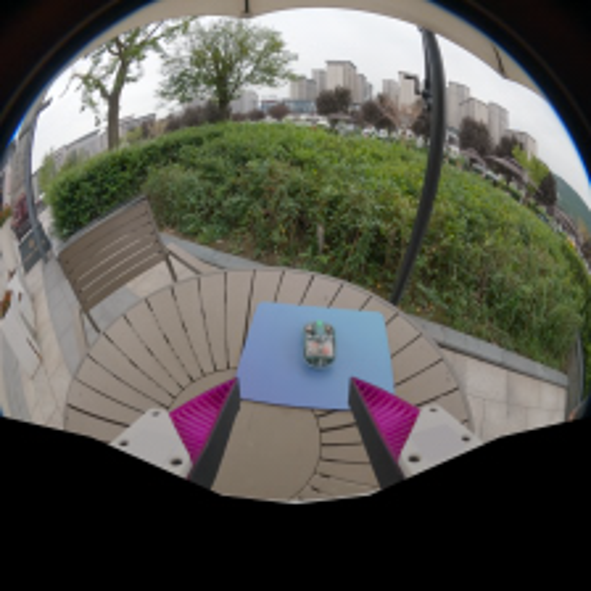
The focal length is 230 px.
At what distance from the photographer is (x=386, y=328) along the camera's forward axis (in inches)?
17.06

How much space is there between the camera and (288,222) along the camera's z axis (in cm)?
173.7

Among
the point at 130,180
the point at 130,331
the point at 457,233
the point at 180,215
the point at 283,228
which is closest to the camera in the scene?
the point at 130,331

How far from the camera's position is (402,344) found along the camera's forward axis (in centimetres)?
40.5

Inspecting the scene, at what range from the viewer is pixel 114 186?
2.057 metres

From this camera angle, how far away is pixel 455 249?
128.5 centimetres

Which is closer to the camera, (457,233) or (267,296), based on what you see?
(267,296)

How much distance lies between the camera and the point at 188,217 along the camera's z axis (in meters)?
2.095

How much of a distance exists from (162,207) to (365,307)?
2604 mm

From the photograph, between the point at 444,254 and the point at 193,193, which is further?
the point at 193,193

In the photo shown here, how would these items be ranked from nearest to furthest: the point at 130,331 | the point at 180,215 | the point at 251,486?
the point at 251,486
the point at 130,331
the point at 180,215

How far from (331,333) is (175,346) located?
0.292 meters

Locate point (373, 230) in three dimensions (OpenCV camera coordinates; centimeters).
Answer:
(50.8, -42.0, 142.0)

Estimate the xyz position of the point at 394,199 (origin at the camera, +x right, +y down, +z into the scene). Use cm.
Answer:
(63.3, -61.4, 130.0)

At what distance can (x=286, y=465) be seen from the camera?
253mm

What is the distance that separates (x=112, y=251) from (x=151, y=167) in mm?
2133

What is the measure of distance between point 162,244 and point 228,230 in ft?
4.286

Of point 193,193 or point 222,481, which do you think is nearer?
point 222,481

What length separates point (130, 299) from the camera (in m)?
1.536

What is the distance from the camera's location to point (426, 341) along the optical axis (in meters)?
0.409

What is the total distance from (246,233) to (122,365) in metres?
1.824

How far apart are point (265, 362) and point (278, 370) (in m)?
0.027

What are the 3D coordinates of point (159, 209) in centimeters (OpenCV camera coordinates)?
(-159.3, -99.4, 222.2)
